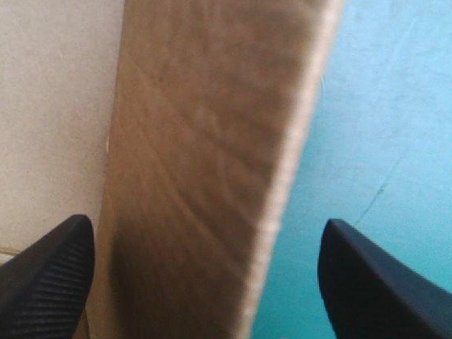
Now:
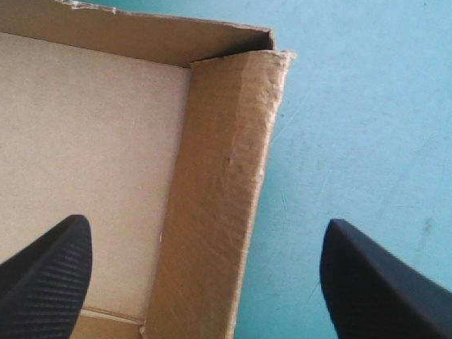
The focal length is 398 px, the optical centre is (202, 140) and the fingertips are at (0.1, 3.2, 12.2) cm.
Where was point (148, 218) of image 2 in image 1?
[83, 107]
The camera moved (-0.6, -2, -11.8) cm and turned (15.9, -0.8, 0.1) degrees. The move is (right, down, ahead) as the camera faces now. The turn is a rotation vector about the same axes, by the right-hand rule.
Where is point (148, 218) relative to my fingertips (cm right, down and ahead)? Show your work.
Match in image 1: (83, 107)
Lens distortion: small
Corrected for the turn = (83, 107) rotated by (-15.9, 0.8, -0.1) degrees = (87, 219)
Parallax in x = 87 - 148 = -61 px
Pixels from centre = 87 - 202 = -115 px
Depth = (focal length * move right - pixels from centre * move ahead) / parallax = (398 * (-0.6) - (-115) * (-11.8)) / (-61) = (-238.8 - 1357) / (-61) = -1595.8 / (-61) = 26.2 cm
Right of the camera = (x - centre x) * depth / focal length = (148 - 202) * 26.2 / 398 = -3.6 cm
Down from the camera = (y - centre y) * depth / focal length = (218 - 140) * 26.2 / 398 = 5.1 cm
From the fingertips = (right, down, depth) - fingertips = (-3.6, 5.1, 26.2) - (0.1, 3.2, 12.2) = (-3.7, 1.9, 14.0) cm
Between the fingers? no
